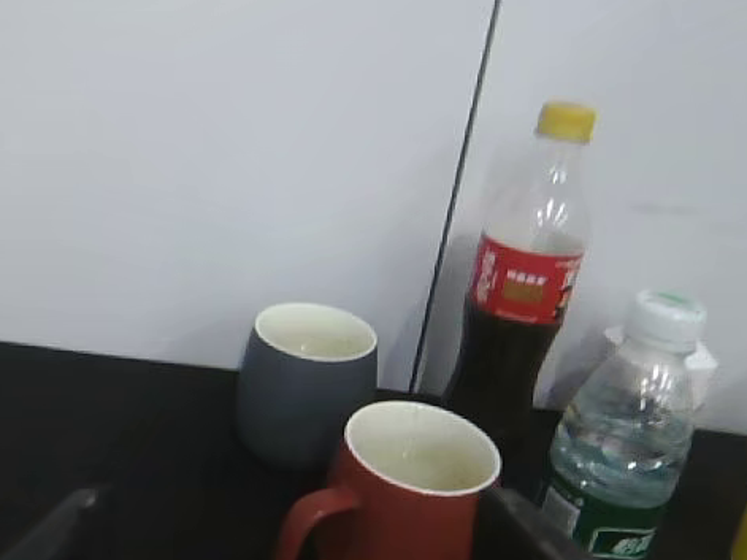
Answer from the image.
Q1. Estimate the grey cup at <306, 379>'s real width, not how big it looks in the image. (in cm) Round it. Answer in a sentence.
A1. A gripper closing on the grey cup at <306, 379> needs an opening of about 8 cm.

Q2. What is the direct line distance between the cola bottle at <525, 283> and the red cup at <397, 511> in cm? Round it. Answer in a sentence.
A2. distance from the cola bottle at <525, 283> to the red cup at <397, 511> is roughly 18 cm

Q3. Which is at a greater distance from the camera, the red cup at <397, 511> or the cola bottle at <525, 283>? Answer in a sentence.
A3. Comparing the red cup at <397, 511> with the cola bottle at <525, 283>, the object at greater depth is the cola bottle.

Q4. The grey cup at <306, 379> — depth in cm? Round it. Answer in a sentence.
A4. Looking through the camera, the grey cup at <306, 379> is about 46 cm away.

